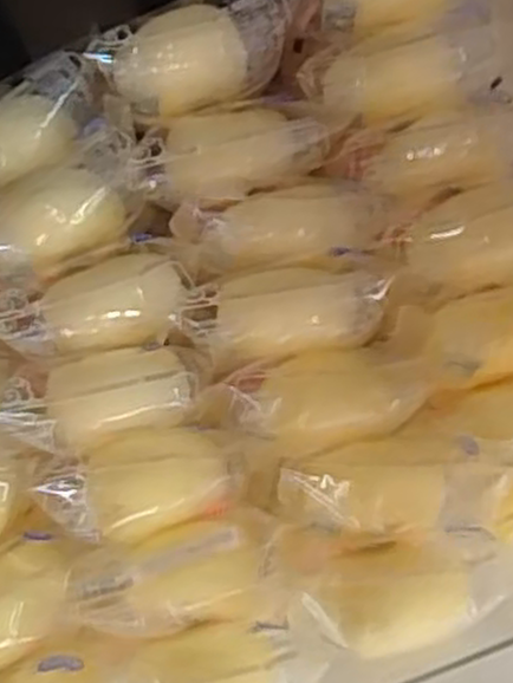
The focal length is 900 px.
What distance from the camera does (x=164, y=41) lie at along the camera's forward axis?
1.162 feet

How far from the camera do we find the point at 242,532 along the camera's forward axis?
347 mm

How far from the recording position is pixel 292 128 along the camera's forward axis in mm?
360

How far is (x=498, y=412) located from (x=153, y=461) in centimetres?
13.5

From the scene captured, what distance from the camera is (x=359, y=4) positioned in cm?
36.9

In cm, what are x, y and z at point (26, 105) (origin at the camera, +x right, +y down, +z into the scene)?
(-9.4, -9.7, 36.3)

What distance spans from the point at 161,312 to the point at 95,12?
248mm

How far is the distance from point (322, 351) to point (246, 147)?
8.8 centimetres

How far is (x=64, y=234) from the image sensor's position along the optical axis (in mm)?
366

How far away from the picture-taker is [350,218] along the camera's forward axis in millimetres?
371

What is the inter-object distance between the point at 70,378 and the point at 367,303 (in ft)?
0.396

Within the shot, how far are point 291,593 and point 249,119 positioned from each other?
18.5 cm

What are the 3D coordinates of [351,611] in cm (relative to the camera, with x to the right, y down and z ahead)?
(3.5, 9.9, 33.9)

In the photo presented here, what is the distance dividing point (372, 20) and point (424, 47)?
0.082 feet

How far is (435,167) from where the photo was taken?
0.376 meters

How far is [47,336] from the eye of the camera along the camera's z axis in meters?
0.350

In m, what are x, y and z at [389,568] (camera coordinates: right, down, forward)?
(0.050, 0.085, 0.349)

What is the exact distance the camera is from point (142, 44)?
35.2 centimetres
